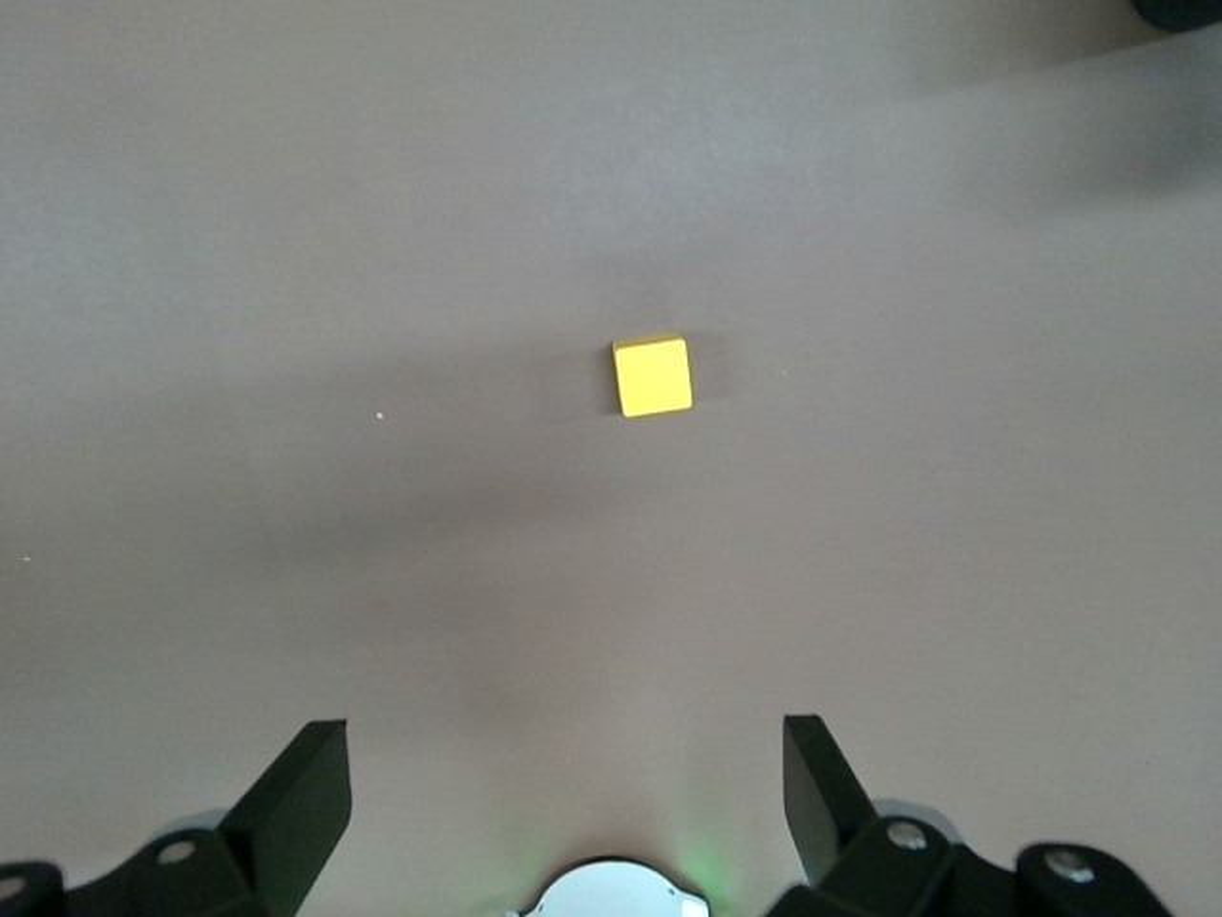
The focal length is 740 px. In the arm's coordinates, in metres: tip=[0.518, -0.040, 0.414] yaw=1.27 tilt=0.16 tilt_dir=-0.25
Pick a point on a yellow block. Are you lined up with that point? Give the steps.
Yellow block: at (652, 363)
Where the gripper would land: (591, 392)
Gap right in the image: about 0.043 m
Gap up in the image: about 0.028 m
Image right, in the arm's axes = (cos(yaw), sin(yaw)) = (cos(1.27), sin(1.27)) = (0.296, 0.955)
Image up, in the arm's axes = (-sin(yaw), cos(yaw)) = (-0.955, 0.296)
Move = gap right * image right + gap up * image up = 0.043 * (0.296, 0.955) + 0.028 * (-0.955, 0.296) = (-0.014, 0.049) m
Goal = tip + move = (0.518, -0.040) + (-0.014, 0.049) = (0.504, 0.009) m
Distance to move = sqrt((-0.014)^2 + 0.049^2) = 0.051 m
Lined up (within 0.02 m)? 0.051 >= 0.02, so no
